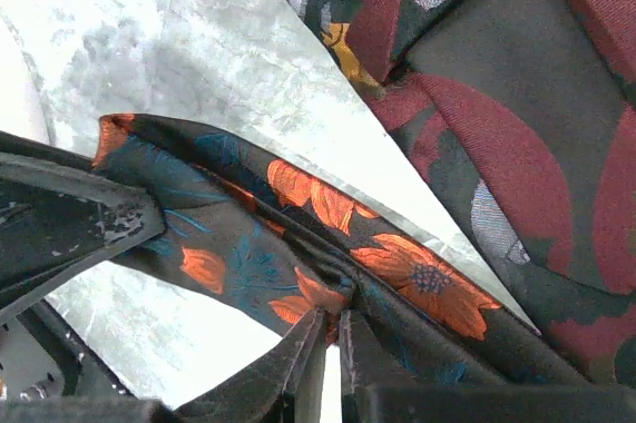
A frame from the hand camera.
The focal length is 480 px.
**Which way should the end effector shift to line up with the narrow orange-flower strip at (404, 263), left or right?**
Right

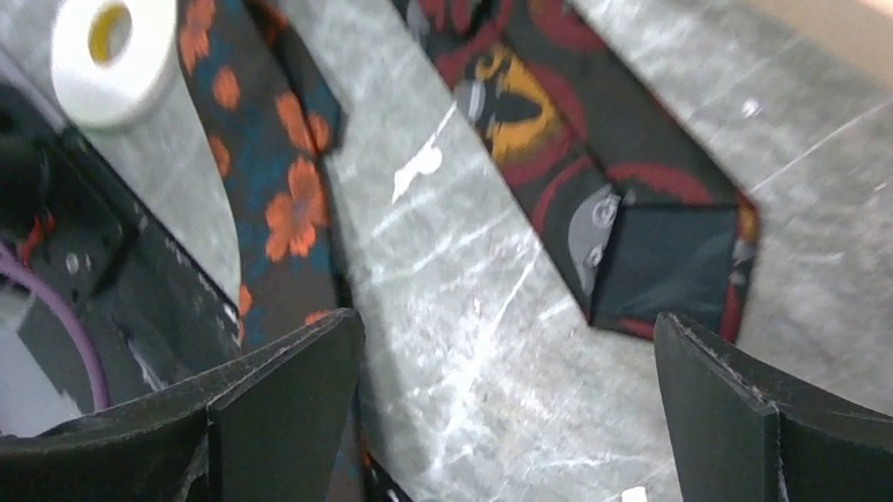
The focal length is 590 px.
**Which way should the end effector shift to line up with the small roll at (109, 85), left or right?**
Left

